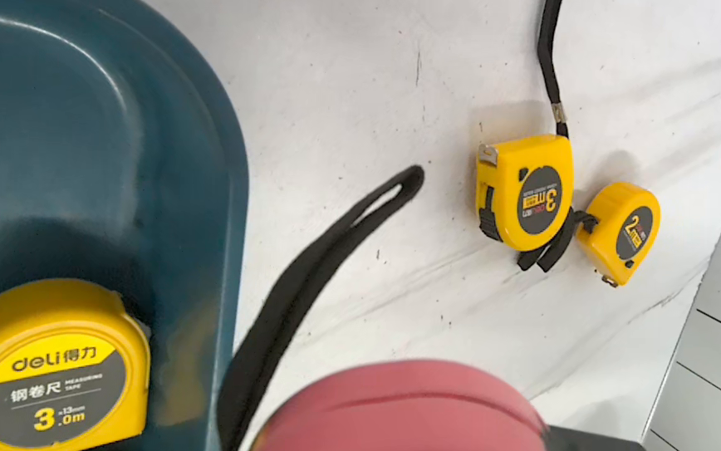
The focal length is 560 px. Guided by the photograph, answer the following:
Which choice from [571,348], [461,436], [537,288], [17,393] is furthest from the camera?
[571,348]

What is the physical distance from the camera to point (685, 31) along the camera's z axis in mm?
362

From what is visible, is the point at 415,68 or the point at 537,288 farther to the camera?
the point at 537,288

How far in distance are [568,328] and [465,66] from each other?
230 mm

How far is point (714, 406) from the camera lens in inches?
22.86

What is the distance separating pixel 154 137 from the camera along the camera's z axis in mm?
185

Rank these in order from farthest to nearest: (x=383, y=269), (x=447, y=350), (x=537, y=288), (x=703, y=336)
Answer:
(x=703, y=336) > (x=537, y=288) > (x=447, y=350) > (x=383, y=269)

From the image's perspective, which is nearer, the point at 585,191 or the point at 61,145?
the point at 61,145

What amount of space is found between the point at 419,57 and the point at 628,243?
20.2 cm

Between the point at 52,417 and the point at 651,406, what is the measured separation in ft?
1.866

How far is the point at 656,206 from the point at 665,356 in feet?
0.833

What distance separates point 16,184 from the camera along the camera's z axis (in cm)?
17.9

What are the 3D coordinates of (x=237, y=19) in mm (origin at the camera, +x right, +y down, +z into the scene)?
(-43, -69, 198)

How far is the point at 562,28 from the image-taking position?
29.4 cm

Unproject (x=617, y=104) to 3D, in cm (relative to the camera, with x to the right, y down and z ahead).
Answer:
(16.6, -7.3, 34.8)

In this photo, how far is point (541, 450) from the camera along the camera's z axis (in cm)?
8.5

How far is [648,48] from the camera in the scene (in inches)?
13.55

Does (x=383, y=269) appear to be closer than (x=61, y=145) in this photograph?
No

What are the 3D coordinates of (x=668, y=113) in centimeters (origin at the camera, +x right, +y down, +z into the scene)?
(22.1, -7.6, 38.6)

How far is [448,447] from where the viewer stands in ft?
0.260

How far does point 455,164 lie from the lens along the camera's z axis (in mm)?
285

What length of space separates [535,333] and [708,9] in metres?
0.240

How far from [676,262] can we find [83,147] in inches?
18.89
